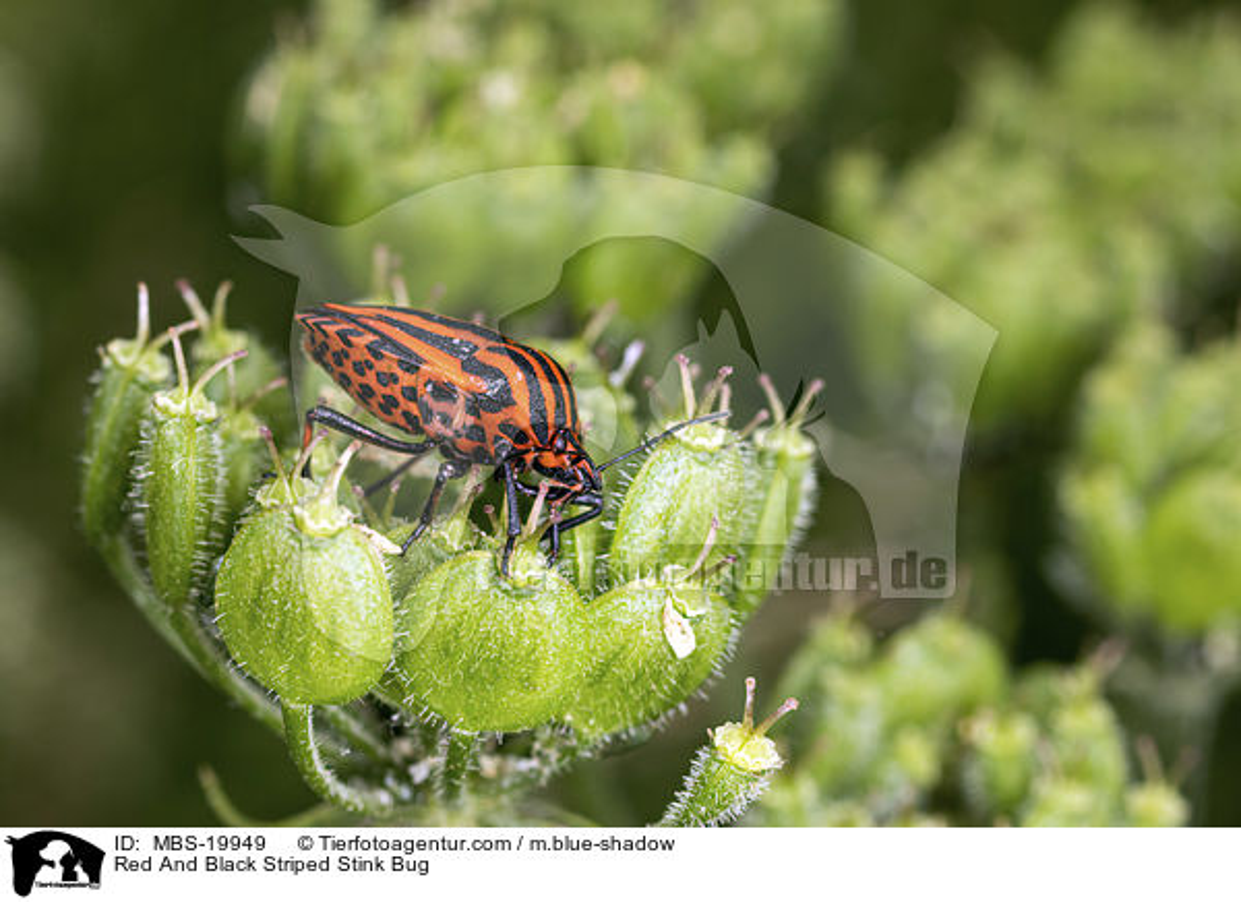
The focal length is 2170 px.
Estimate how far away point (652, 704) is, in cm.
7.2
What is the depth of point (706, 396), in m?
0.07
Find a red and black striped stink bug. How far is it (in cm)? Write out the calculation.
Position in the image: (464, 404)
Edges: (298, 321), (600, 478)
Apparent size = √((600 − 298)² + (478 − 321)²) = 340 px
Real size ≈ 1.1 cm
Depth = focal length × real size ÷ apparent size = 2170 × 1.1 ÷ 340 = 7.0 cm
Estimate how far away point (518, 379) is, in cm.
7.0
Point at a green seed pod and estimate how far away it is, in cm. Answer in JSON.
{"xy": [180, 485], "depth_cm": 7.0}
